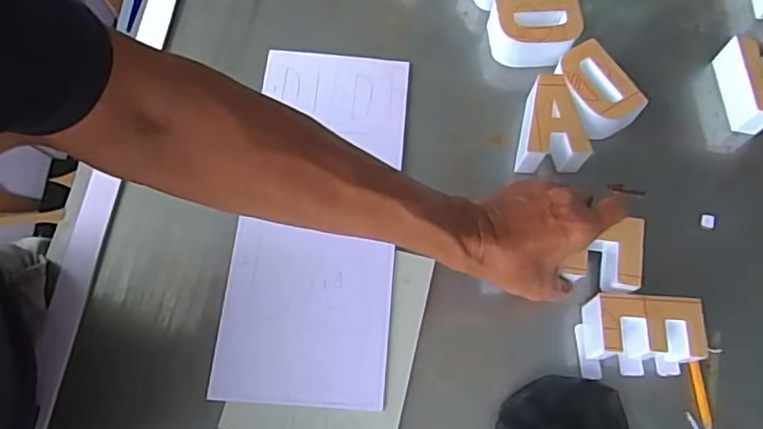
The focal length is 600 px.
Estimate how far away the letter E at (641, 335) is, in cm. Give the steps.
Edge pixels: (575, 337), (706, 333)
Physical span ≈ 10.8 cm
Span in the image = √((706 - 575)² + (337 - 333)²) = 131 px
Depth = focal length × physical span / span in the image = 600 × 10.8 / 131 = 49.5 cm
